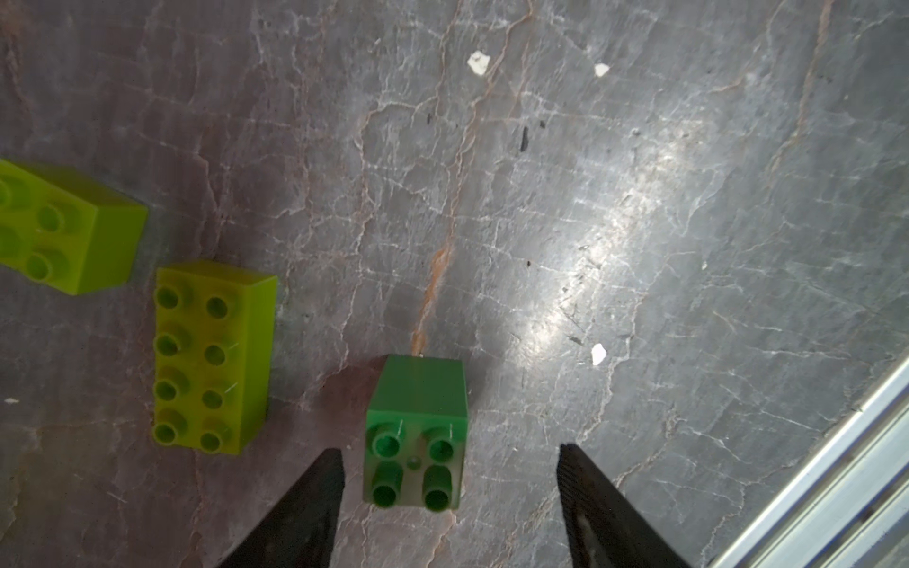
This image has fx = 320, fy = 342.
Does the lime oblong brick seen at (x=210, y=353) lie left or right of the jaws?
left
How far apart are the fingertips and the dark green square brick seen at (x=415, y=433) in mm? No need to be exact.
13 mm
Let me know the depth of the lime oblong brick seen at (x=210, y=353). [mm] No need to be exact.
110 mm
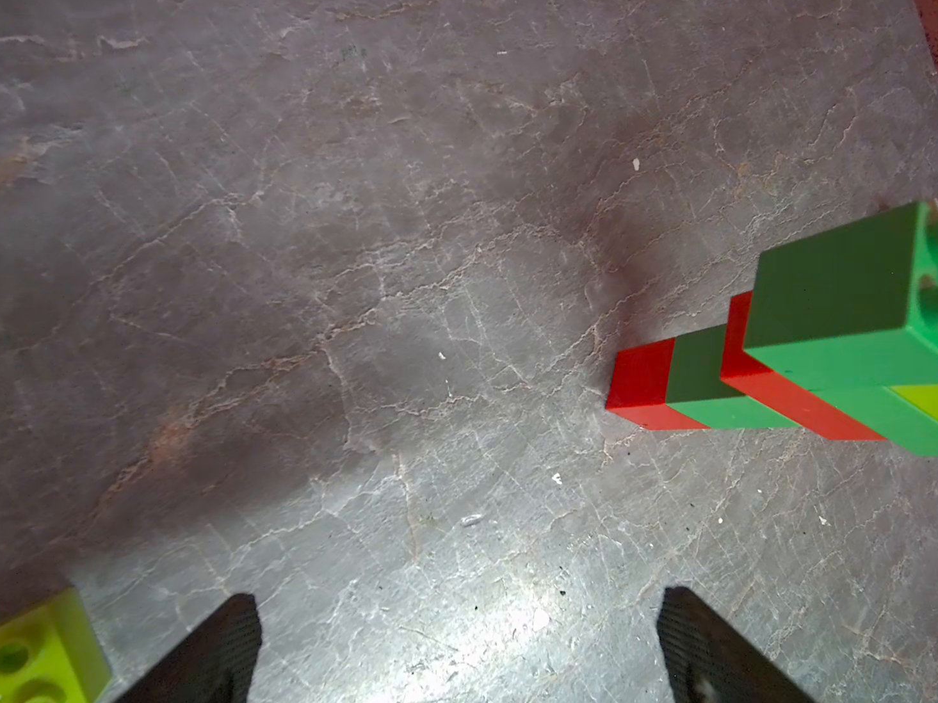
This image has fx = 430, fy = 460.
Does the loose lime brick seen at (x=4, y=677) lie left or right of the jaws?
left
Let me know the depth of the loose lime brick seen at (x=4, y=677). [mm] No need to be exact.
114 mm
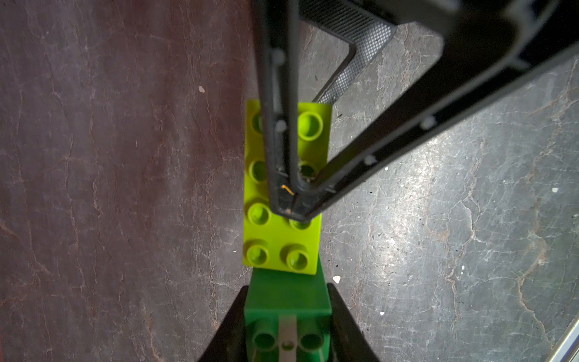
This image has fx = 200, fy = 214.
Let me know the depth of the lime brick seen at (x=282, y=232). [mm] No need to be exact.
81 mm
